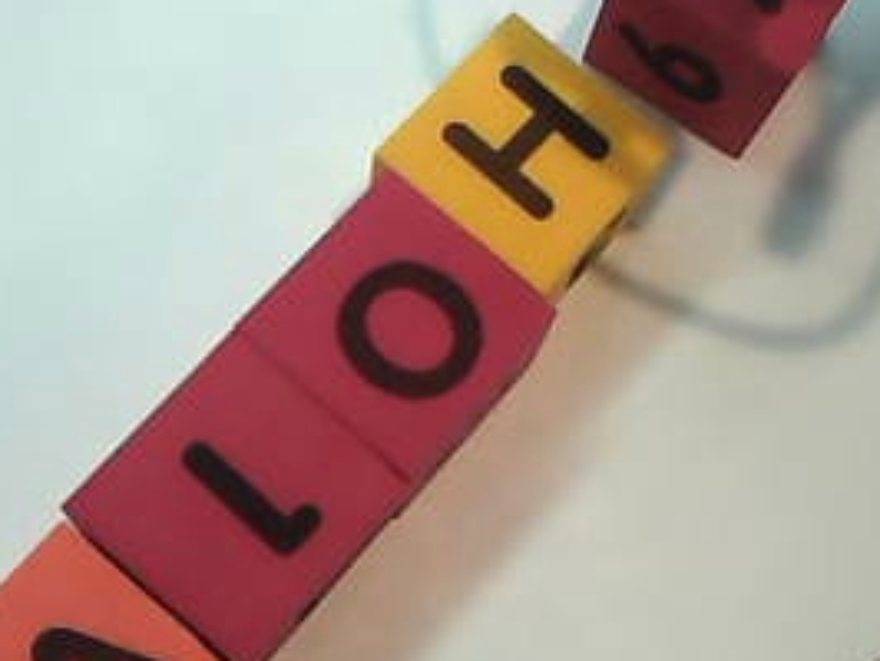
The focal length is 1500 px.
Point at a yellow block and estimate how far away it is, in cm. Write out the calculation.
Location: (530, 143)
Edge pixels: (443, 83), (621, 221)
Span in pixels = √((621 − 443)² + (221 − 83)²) = 225 px
Physical span ≈ 5.2 cm
Distance = focal length × physical span ÷ span in pixels = 1500 × 5.2 ÷ 225 = 34.7 cm
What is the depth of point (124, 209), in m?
0.380
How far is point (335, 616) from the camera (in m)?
0.353
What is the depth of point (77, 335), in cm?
36.8
